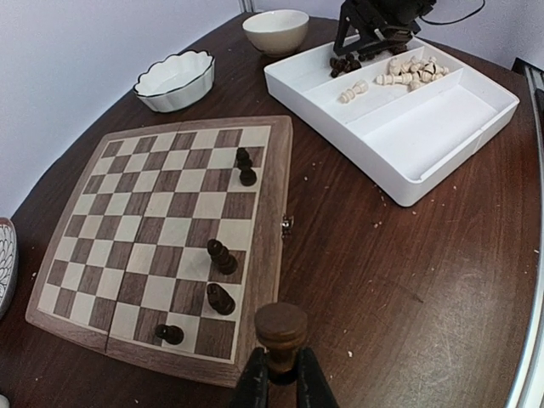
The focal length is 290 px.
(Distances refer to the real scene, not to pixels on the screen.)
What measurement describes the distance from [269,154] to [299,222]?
0.079 metres

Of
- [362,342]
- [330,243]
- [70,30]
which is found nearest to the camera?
[362,342]

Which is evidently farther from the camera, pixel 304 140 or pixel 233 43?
pixel 233 43

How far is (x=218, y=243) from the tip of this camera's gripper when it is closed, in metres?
0.125

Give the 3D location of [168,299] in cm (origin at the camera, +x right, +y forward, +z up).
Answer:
(-9.5, 22.4, -7.4)

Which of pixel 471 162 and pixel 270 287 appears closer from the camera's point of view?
pixel 270 287

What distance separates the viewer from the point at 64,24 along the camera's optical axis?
32.6 centimetres

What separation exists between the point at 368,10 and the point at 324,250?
282 millimetres

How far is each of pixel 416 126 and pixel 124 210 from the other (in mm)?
363

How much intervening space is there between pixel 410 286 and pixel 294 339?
0.621ft

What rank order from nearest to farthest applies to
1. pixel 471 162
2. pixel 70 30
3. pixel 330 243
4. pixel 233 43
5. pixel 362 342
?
pixel 362 342
pixel 330 243
pixel 471 162
pixel 70 30
pixel 233 43

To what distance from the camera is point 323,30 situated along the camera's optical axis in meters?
0.514

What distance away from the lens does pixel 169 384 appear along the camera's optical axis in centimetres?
20.6

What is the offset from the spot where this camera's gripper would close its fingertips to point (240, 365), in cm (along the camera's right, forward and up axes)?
(-3.0, 9.7, -6.0)

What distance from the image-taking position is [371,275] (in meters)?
0.239

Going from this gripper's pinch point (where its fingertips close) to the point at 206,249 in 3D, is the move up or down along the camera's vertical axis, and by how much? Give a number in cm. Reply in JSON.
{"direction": "up", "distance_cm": 2.0}

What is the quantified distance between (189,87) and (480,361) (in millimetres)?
475

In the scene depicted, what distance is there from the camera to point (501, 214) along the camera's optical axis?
0.248m

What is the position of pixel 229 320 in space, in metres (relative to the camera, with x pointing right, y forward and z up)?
(-0.040, 0.210, -0.084)

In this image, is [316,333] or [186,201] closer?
[316,333]

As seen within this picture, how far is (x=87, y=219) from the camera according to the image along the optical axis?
285 mm

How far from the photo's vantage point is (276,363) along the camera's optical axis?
85mm

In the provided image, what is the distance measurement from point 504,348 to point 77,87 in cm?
71.4

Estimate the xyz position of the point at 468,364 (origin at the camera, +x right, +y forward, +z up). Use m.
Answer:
(0.159, 0.182, -0.128)

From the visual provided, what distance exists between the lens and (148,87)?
16.77 inches

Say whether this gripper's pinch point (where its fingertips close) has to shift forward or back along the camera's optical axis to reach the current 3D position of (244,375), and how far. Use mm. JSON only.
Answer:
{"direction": "back", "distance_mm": 19}

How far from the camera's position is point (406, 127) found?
0.324m
